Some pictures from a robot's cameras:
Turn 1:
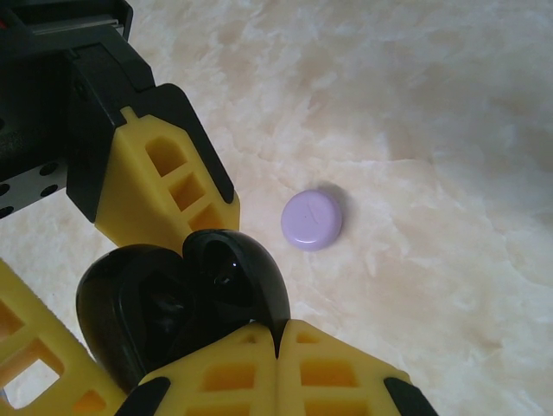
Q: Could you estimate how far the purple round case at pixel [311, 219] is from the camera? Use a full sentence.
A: The camera is 26.2 cm from the purple round case at pixel [311, 219].
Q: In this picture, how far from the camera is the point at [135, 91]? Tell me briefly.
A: I'd estimate 9.2 cm.
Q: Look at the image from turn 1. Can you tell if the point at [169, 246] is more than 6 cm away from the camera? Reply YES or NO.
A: YES
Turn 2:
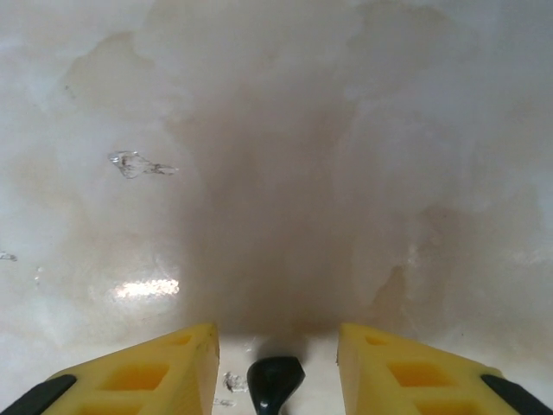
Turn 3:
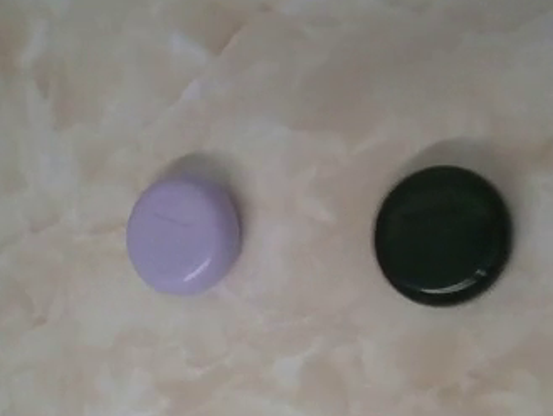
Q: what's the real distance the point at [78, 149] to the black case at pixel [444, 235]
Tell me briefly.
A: My estimate is 18.2 cm.
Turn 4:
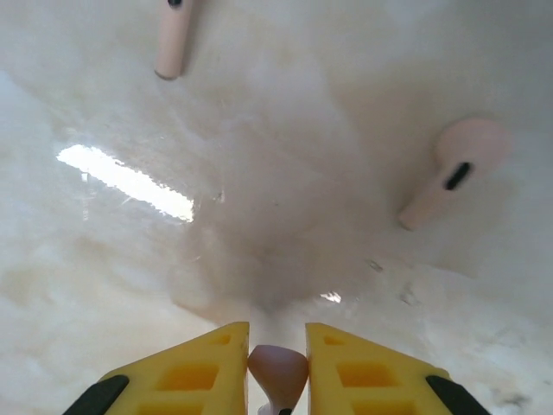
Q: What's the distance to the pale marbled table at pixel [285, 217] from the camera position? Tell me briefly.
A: The depth is 9.7 cm.
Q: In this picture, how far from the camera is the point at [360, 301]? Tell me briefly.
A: 10.6 cm or so.
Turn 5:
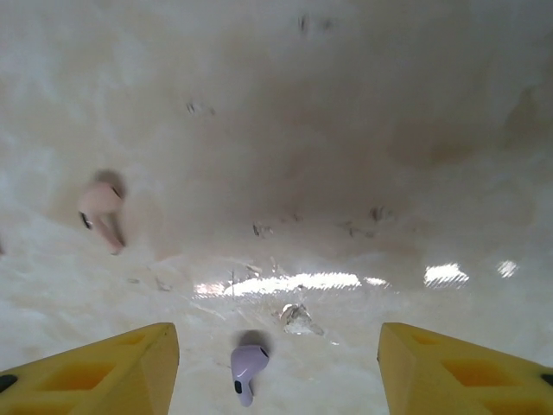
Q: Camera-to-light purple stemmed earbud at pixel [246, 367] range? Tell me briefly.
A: About 14.2 cm.
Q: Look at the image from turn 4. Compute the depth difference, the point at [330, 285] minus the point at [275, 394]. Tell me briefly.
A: Something like 2.1 cm.
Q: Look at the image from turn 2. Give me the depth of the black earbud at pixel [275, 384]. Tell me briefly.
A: Estimated at 9.3 cm.
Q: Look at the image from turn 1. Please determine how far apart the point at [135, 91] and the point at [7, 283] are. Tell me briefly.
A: I get 5.5 cm.
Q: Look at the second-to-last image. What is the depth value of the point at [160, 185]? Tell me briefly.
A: Around 9.4 cm.
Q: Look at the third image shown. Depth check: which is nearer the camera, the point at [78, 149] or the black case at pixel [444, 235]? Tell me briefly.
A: The closer one is the black case at pixel [444, 235].
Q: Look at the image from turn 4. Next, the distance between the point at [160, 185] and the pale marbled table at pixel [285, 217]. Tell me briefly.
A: approx 3.6 cm
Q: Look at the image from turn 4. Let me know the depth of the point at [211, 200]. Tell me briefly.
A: Estimated at 9.5 cm.
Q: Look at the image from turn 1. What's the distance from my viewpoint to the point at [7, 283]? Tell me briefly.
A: Around 6.7 cm.
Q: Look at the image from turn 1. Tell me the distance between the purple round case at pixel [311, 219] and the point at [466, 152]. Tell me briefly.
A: 12.2 cm
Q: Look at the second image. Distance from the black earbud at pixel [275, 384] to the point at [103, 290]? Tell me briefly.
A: It's about 5.6 cm.
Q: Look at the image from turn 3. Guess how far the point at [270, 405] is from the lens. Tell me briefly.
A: 26.0 cm from the camera.
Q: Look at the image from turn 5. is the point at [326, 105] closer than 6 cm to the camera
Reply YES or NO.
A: NO
